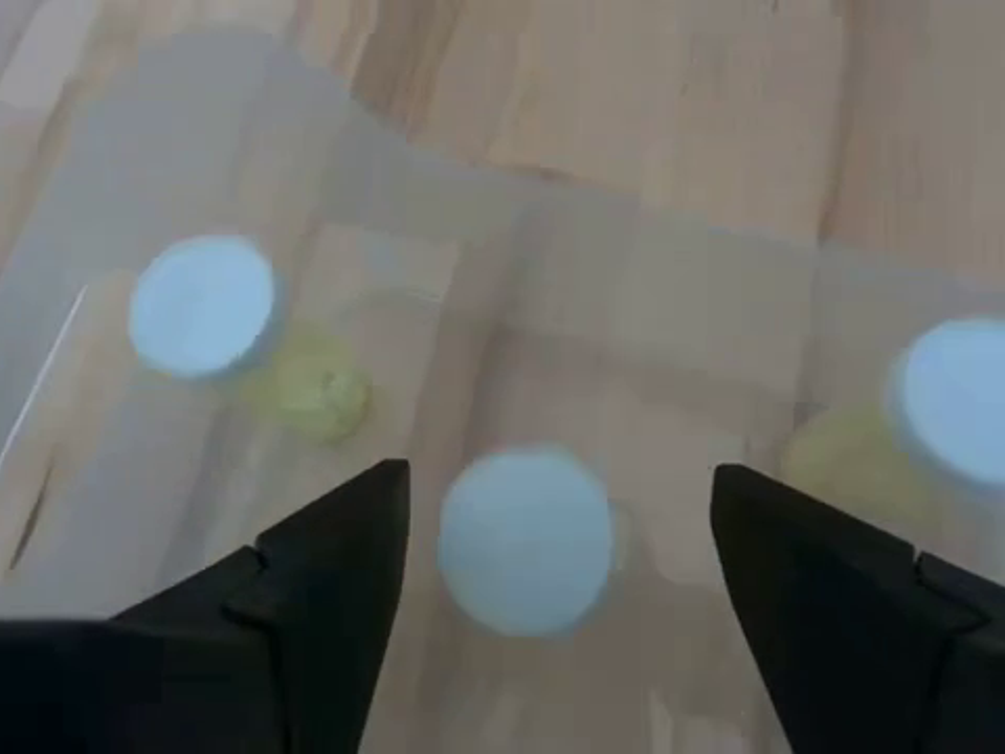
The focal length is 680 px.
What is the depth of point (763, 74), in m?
0.188
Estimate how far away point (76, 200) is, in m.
0.187
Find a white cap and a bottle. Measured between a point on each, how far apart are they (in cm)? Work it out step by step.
White cap: at (210, 296), depth ≈ 11.0 cm
Bottle: at (216, 336), depth ≈ 10.8 cm
Offset in the image plane ≈ 0.7 cm
Depth offset = 11.0 − 10.8 = 0.2 cm
Straight-line distance = √(offset in the image plane² + depth offset²) = √(0.7² + 0.2²) = 0.7 cm
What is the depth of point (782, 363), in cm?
16.5
